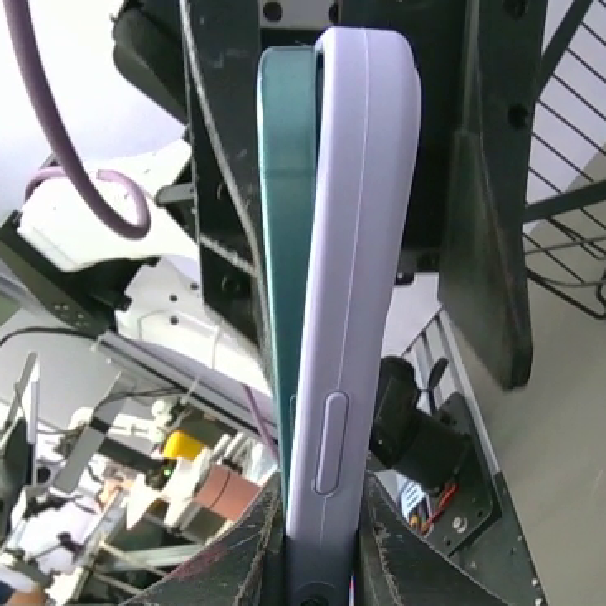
Is the lavender case at (x=351, y=325) left or right of the gripper, and by how much (inches)? -> right by 0.2
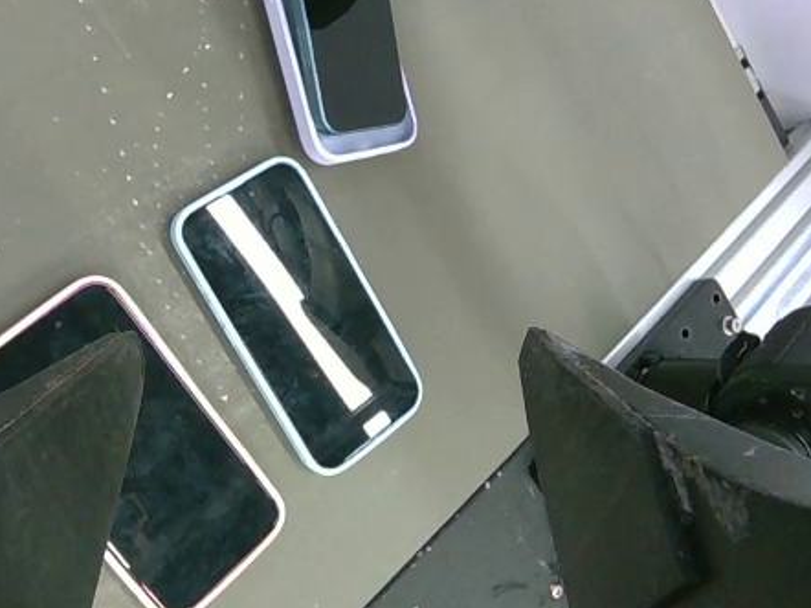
Is the lilac phone case at (x=360, y=146) left or right of the gripper, and by how much (inches)? -> right by 0.6
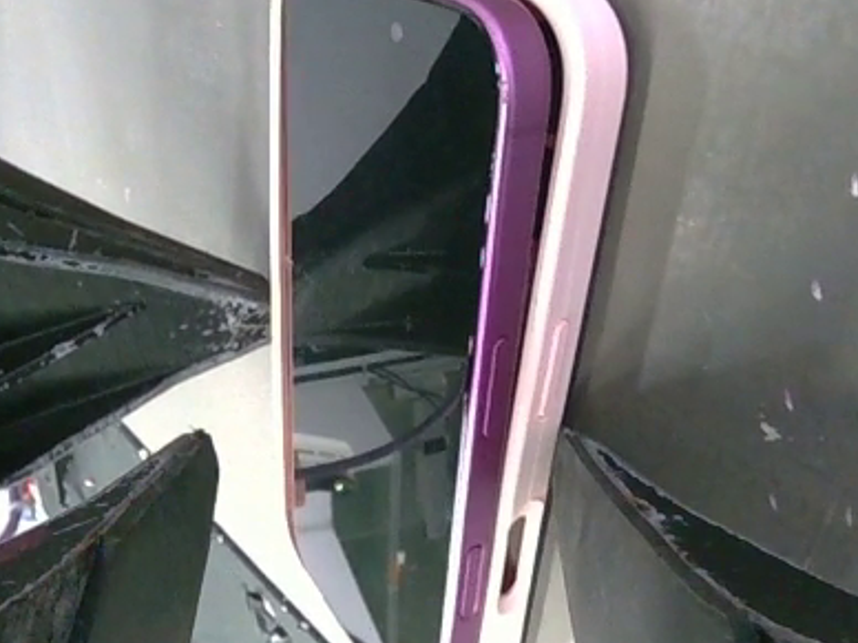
Is the case at (x=580, y=239) left or right of the gripper, and by how much (inches)? -> right by 1.1
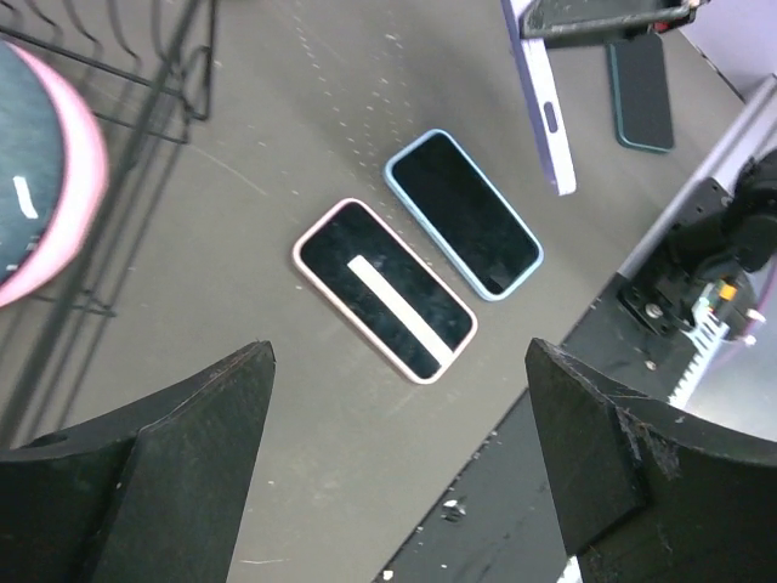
Is the blue phone at (x=465, y=211) left or right of the gripper, and by how much (inches)? -> right by 2.3
